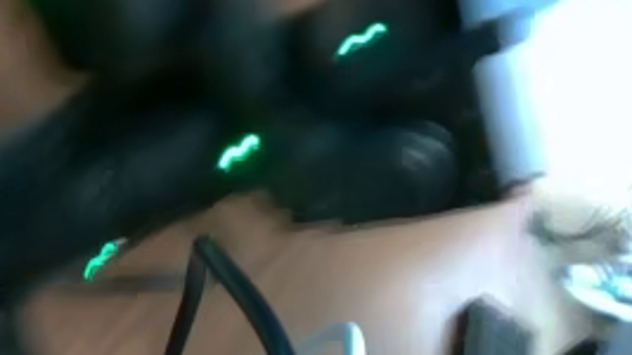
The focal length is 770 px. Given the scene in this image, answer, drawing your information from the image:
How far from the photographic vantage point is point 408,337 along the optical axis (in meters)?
0.573

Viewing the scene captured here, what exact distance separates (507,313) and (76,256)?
461 mm

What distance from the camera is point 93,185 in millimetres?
239

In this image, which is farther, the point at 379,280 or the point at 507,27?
the point at 379,280

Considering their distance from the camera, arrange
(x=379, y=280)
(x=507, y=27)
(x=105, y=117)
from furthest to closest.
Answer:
(x=379, y=280) → (x=105, y=117) → (x=507, y=27)

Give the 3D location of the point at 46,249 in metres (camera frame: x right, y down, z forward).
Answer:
(-0.084, 0.023, 0.241)

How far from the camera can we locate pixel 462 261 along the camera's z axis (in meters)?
0.682

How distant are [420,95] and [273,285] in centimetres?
33.6

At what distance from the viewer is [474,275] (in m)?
0.677

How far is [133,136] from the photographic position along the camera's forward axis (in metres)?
0.240

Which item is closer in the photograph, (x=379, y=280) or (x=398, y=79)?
(x=398, y=79)

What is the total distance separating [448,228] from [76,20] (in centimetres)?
53.7

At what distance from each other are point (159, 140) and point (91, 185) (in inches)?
1.00

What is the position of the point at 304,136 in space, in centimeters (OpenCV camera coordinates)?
(-0.3, -1.1, 22.2)

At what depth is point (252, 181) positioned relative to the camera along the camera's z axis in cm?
23.7

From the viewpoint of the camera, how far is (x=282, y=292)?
0.536 m

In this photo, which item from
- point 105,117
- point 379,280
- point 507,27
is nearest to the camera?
point 507,27

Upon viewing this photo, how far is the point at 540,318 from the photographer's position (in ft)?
2.237

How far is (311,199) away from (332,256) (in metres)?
0.367

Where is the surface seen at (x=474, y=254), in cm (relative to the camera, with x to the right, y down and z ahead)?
(14.5, 7.1, 69.8)

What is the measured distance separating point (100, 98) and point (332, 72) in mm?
75

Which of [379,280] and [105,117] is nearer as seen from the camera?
[105,117]

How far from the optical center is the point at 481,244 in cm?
71.8
